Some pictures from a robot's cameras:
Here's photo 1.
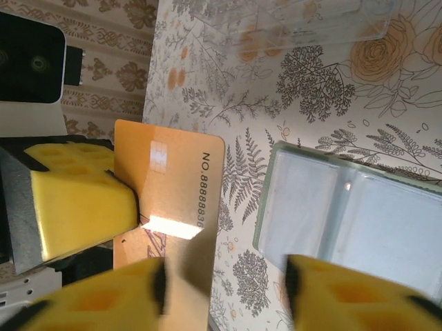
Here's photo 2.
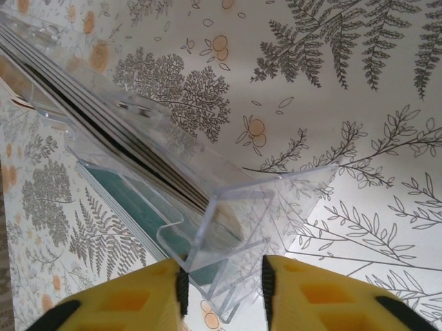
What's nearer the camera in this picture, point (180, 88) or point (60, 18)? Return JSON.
{"result": "point (180, 88)"}
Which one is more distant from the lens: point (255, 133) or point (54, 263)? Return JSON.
{"result": "point (54, 263)"}
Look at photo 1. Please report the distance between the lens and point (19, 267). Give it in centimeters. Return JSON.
{"result_cm": 11}
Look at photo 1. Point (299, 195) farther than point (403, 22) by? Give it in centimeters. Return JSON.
{"result_cm": 6}
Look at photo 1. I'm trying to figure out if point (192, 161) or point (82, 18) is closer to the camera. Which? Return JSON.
{"result": "point (192, 161)"}
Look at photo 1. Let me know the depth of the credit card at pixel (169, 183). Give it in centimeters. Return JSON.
{"result_cm": 9}
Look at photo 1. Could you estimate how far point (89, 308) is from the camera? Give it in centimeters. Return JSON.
{"result_cm": 6}
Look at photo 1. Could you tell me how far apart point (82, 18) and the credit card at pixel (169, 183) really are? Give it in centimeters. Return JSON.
{"result_cm": 61}
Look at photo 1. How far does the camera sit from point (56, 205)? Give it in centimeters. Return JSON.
{"result_cm": 10}
